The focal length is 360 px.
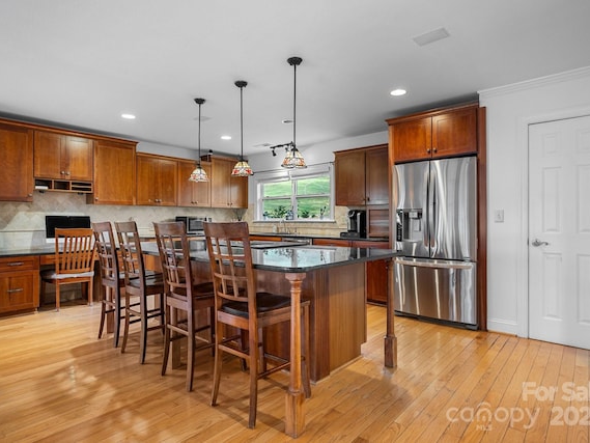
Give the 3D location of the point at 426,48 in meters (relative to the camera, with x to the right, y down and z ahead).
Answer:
(1.02, -1.34, 2.81)

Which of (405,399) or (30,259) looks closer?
(405,399)

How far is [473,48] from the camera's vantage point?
9.21 feet

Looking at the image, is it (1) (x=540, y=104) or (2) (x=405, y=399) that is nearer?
(2) (x=405, y=399)

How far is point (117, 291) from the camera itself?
3.22 metres

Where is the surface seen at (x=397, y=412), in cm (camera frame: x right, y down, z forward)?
(61, 114, 216)

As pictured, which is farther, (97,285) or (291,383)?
(97,285)

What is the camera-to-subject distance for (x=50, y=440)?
6.23ft

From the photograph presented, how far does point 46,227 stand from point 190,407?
4.18 m

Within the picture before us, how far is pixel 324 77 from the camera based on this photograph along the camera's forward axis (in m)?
3.38

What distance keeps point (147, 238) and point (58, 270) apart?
142 centimetres

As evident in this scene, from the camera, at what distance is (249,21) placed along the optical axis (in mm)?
2428

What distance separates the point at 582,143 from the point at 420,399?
2.68 m

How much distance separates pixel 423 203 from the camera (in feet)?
13.4

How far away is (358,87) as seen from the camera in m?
3.66

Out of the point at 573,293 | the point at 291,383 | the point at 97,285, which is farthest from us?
the point at 97,285

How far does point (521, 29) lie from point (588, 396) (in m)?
2.49

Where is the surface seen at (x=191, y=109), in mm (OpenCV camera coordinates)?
(-1244, -1344, 4373)

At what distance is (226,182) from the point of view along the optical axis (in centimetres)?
715

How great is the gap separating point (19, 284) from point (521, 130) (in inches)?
228

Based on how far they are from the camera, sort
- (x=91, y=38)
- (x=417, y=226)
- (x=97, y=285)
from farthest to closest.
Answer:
1. (x=97, y=285)
2. (x=417, y=226)
3. (x=91, y=38)

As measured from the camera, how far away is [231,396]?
237 cm

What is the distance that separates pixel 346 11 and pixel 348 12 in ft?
0.07
